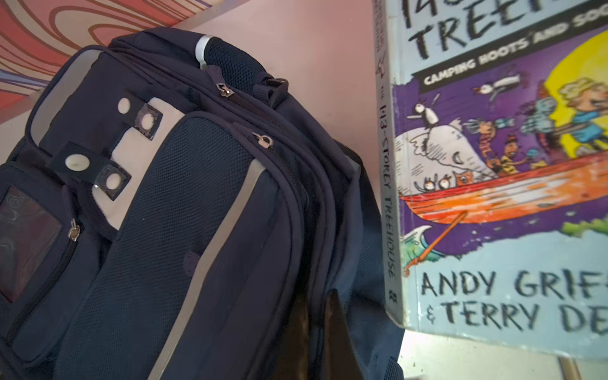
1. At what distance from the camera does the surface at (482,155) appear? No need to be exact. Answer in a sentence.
Seen from the camera, the surface at (482,155) lies at a depth of 10 cm.
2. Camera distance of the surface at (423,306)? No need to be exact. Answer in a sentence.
The surface at (423,306) has a depth from the camera of 10 cm.
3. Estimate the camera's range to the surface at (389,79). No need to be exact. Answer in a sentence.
Along the camera's viewing axis, the surface at (389,79) is 12 cm out.
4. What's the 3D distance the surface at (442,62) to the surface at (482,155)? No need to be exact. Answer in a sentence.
From the surface at (442,62) to the surface at (482,155) it is 5 cm.
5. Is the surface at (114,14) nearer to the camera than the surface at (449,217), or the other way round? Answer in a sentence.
Out of the surface at (449,217) and the surface at (114,14), closest to the camera is the surface at (449,217).
